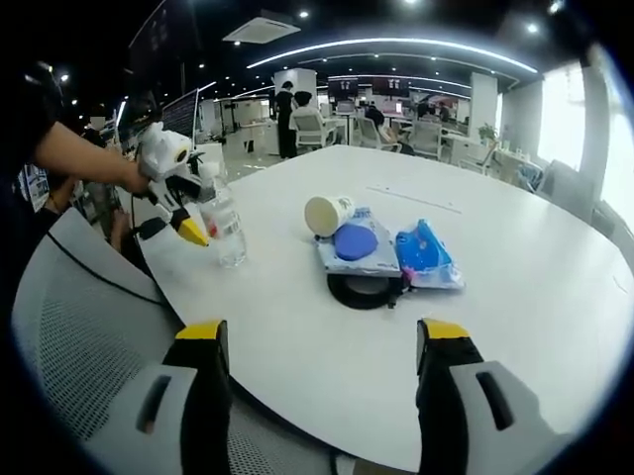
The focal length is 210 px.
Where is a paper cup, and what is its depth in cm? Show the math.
Pixel: (327, 215)
Edge pixels: (330, 197), (330, 236)
Size in pixels = 236 - 197 = 39 px
Physical size ≈ 6.6 cm
Distance from the camera = focal length × physical size / size in pixels = 210 × 6.6 / 39 = 35.5 cm
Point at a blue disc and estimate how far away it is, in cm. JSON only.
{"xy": [355, 242], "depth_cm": 34.2}
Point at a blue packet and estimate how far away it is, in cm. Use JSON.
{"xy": [424, 255], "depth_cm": 30.3}
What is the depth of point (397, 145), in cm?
235.6
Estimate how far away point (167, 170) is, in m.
0.24
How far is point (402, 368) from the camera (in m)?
0.18
